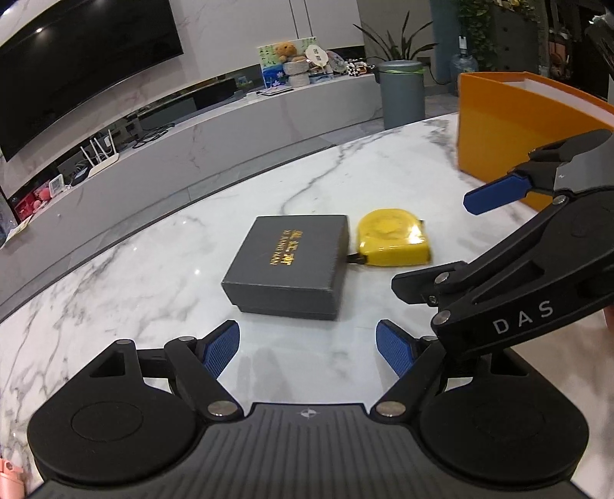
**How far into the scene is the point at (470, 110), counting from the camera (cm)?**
It's 23cm away.

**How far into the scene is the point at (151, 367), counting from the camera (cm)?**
It's 8cm away.

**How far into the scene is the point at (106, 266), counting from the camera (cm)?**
It's 28cm away.

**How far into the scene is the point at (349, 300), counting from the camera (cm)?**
It's 19cm away.

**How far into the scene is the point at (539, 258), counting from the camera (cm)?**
It's 7cm away.

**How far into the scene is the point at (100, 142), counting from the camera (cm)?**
It's 115cm away.

